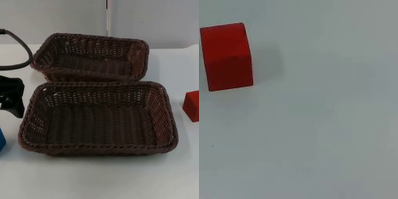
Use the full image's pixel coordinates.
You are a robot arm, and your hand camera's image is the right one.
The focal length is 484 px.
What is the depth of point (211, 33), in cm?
49.9
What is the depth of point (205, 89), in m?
0.519
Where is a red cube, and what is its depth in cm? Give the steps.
Location: (227, 56)
Edge pixels: (222, 24), (232, 88)
Span in the image = √((232 − 222)² + (88 − 24)²) = 65 px
True span ≈ 6.7 cm
Distance = focal length × true span / span in the image = 484 × 6.7 / 65 = 49.9 cm
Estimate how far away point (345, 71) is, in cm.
52.4
